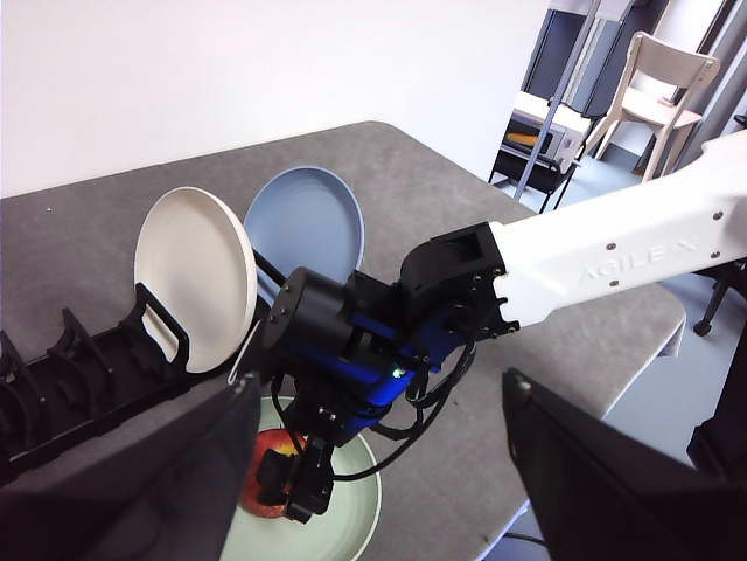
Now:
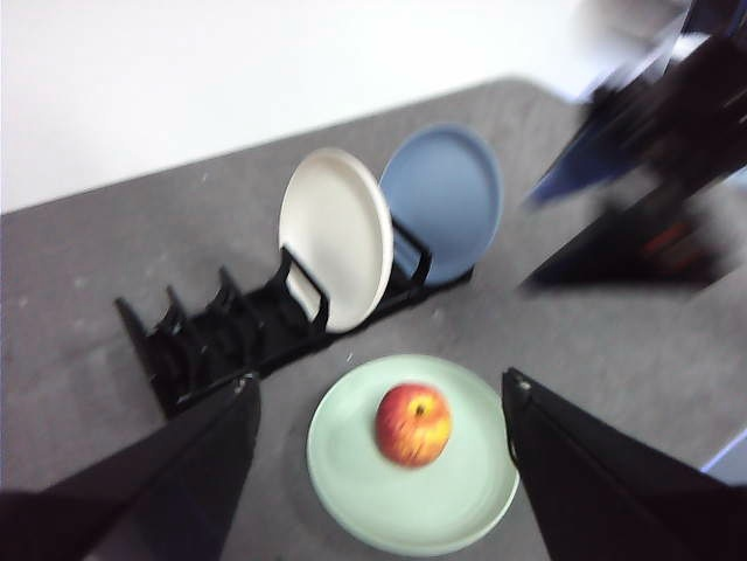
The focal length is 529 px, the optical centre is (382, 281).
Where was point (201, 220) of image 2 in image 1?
[42, 255]
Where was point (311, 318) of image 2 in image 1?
[168, 360]
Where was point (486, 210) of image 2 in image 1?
[349, 250]
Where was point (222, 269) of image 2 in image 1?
[65, 311]
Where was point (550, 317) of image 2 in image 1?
hidden
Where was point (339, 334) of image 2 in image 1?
[200, 375]
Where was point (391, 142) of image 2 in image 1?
[258, 178]
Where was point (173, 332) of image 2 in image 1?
[5, 382]
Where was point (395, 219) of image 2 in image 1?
[258, 255]
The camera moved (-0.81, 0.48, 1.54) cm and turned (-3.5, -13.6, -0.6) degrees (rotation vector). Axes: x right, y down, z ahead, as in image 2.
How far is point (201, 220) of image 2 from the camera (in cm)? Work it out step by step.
In image 1: (42, 255)
Lens distortion: small
Corrected for the turn = (42, 255) rotated by (3.5, 13.6, 0.6) degrees = (198, 224)
Disparity in y = 224 - 220 = 4 px, too small to triangulate
Estimated depth ~ 76.7 cm
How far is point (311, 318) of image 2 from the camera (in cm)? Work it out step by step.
In image 1: (168, 360)
Lens distortion: small
Corrected for the turn = (168, 360) rotated by (3.5, 13.6, 0.6) degrees = (304, 322)
Disparity in x = 304 - 311 = -7 px, too small to triangulate
Estimated depth ~ 61.6 cm
